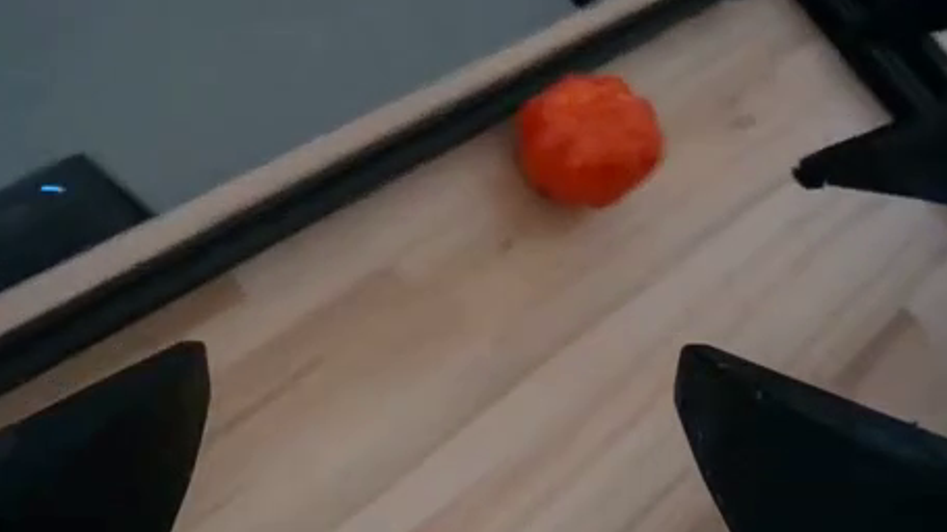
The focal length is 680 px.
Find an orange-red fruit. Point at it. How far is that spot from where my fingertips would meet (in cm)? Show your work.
Where the fingertips would meet: at (457, 381), depth ≈ 11.0 cm
Orange-red fruit: at (590, 136), depth ≈ 35.6 cm
Forward = object depth − fingertip depth = 35.6 − 11.0 = 24.6 cm
Right of the fingertips ≈ 9.4 cm
Down from the fingertips ≈ -8.7 cm
Total distance = √(forward² + right² + down²) = √(24.6² + 9.4² + (-8.7)²) = 27.7 cm
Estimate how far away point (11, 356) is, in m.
0.291
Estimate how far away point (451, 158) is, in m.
0.392
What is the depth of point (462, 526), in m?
0.329
